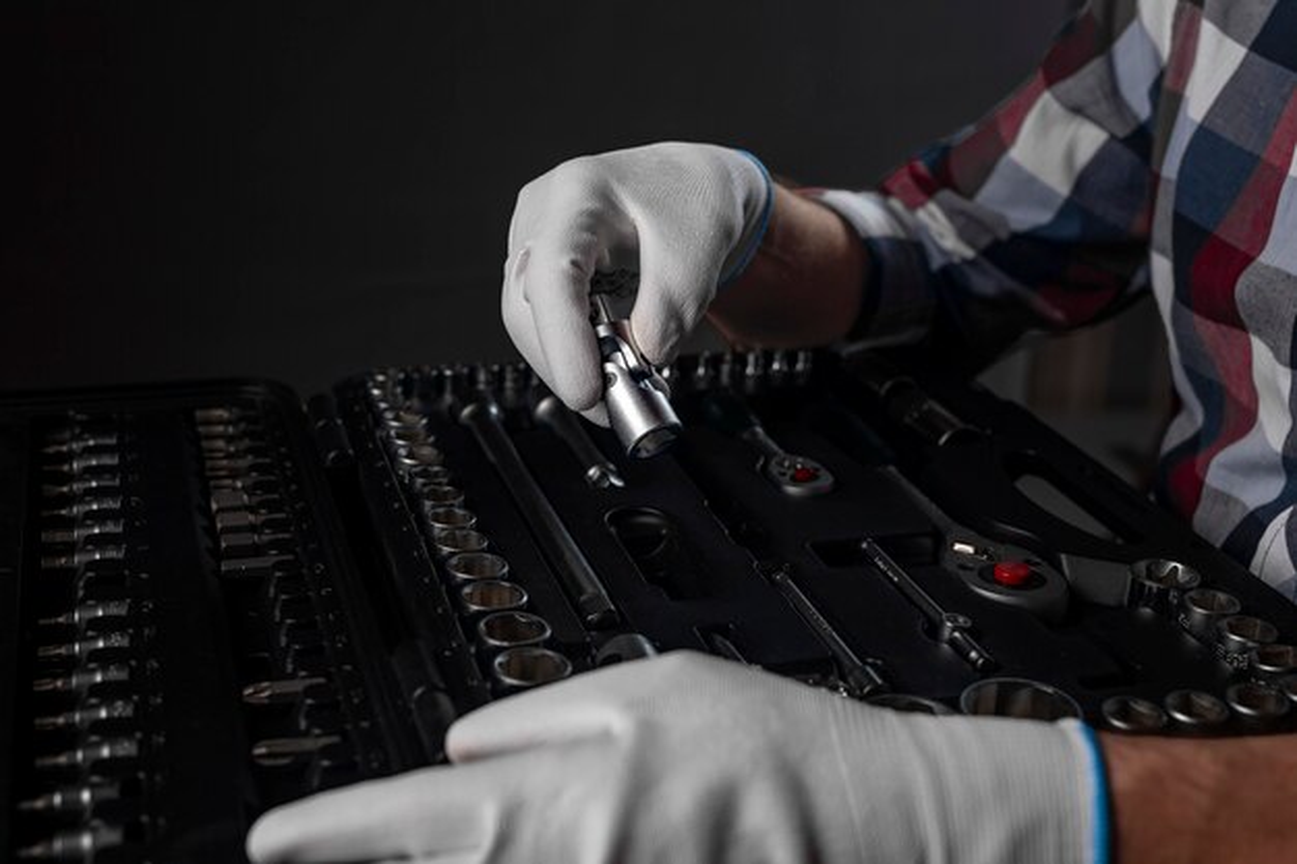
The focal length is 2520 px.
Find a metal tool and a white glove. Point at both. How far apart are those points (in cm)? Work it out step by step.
Metal tool: pixel (541, 514), depth ≈ 115.9 cm
White glove: pixel (635, 233), depth ≈ 126.2 cm
Offset in the image plane ≈ 14.4 cm
Depth offset = 126.2 - 115.9 = 10.3 cm
Distance = sqrt(offset in the image plane^2 + depth offset^2) = sqrt(14.4^2 + 10.3^2) = 17.7 cm
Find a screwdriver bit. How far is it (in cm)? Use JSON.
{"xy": [88, 715], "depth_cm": 99.1}
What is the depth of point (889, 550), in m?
1.167
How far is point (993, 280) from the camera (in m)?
1.475
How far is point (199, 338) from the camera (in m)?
1.838
